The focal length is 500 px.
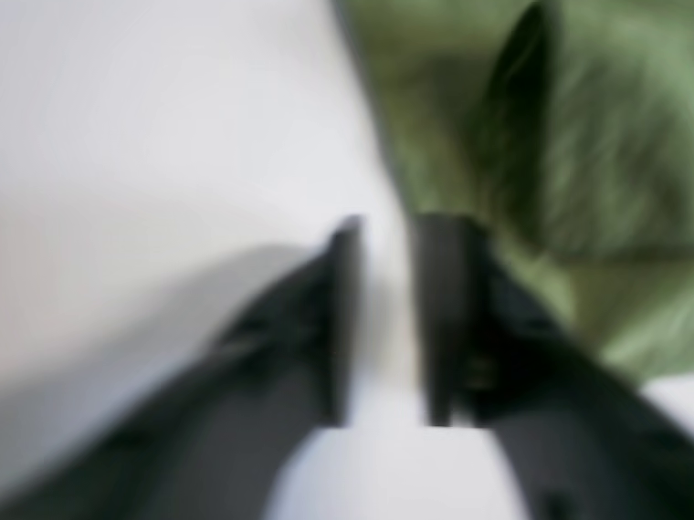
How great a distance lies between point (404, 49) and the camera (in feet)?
0.481

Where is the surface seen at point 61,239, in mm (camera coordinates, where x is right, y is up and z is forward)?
(-78, 5, 146)

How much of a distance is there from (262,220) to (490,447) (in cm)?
9.0

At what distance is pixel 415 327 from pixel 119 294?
0.266 feet

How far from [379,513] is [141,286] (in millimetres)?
90

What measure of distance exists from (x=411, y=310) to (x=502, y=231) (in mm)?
36

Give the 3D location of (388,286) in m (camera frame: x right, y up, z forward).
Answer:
(0.012, -0.008, 0.140)

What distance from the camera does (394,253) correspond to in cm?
14.1

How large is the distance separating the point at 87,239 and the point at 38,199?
0.059 ft

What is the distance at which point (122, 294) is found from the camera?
14.3cm

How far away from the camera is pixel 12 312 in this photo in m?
0.145

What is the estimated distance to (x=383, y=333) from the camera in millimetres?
138

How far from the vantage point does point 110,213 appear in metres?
0.145

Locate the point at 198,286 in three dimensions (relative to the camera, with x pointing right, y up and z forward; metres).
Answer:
(-0.040, -0.007, 0.141)

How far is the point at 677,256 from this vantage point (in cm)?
13.2

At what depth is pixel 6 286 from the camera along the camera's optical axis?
0.146 m

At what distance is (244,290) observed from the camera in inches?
5.52

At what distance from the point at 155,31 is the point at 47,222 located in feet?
0.201
